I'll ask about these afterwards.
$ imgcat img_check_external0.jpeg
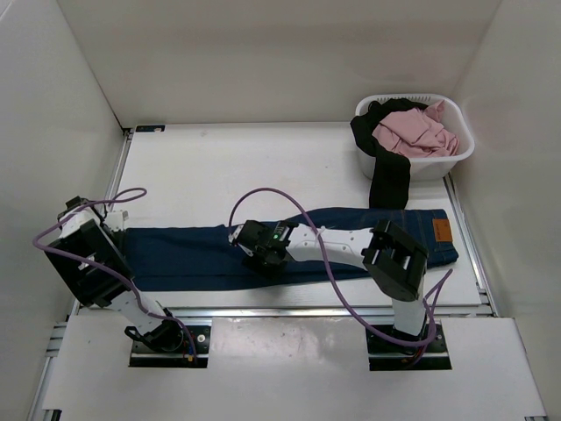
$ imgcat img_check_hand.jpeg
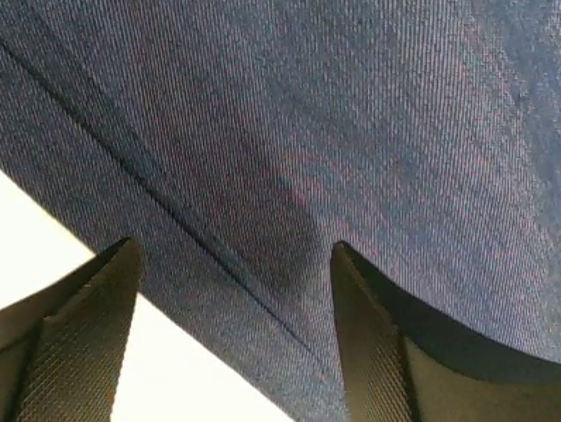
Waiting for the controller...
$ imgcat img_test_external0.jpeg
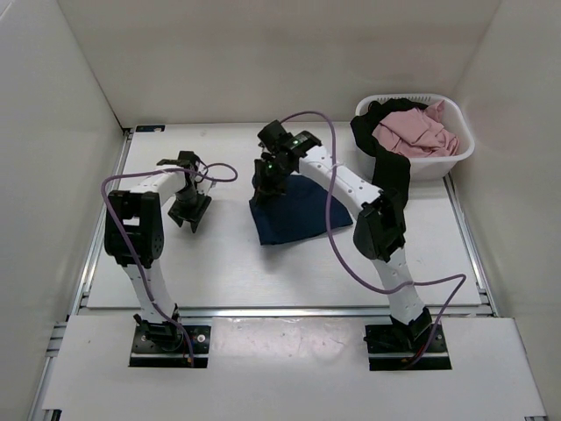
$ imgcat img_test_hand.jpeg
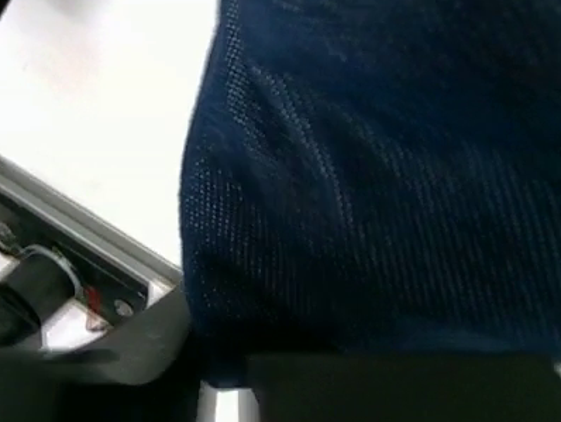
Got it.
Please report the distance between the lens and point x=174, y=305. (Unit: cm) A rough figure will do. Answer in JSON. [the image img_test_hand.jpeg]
{"estimate_cm": 10}
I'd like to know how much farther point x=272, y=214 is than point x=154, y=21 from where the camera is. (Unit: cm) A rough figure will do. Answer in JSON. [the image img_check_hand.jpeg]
{"estimate_cm": 4}
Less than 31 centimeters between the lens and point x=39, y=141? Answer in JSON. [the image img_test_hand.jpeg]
{"estimate": false}
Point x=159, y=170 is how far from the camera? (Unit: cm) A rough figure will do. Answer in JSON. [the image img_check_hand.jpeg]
{"estimate_cm": 15}
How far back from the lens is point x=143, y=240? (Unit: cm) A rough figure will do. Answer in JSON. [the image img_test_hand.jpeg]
{"estimate_cm": 44}
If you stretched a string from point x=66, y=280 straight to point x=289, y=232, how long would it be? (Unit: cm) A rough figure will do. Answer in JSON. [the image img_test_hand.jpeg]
{"estimate_cm": 45}
